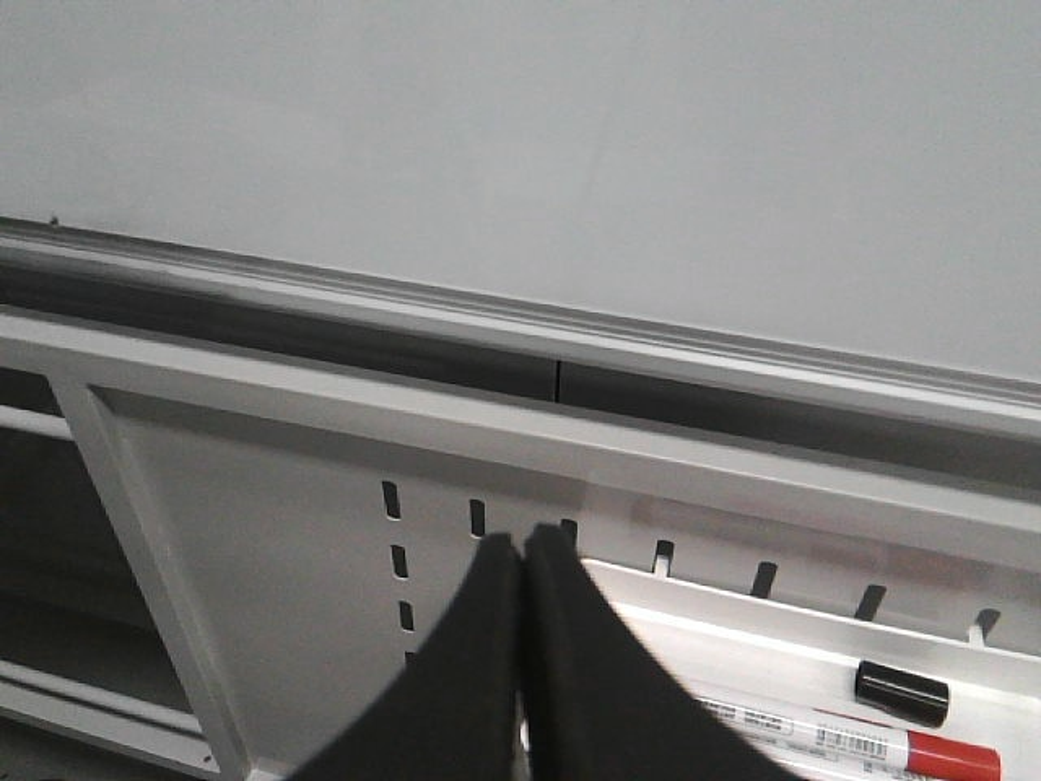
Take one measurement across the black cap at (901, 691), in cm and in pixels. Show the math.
Real size ≈ 1.7 cm
Opposite edges: (895, 715), (907, 673)
Size in the image = √((907 − 895)² + (715 − 673)²) = 44 px
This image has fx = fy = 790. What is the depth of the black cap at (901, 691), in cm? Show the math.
Distance from the camera = focal length × real size / size in the image = 790 × 1.7 / 44 = 30.5 cm
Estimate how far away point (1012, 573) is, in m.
0.283
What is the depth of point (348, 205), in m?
0.255
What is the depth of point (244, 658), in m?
0.467
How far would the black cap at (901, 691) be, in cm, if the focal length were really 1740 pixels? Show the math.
Distance from the camera = focal length × real size / size in the image = 1740 × 1.7 / 44 = 67.2 cm
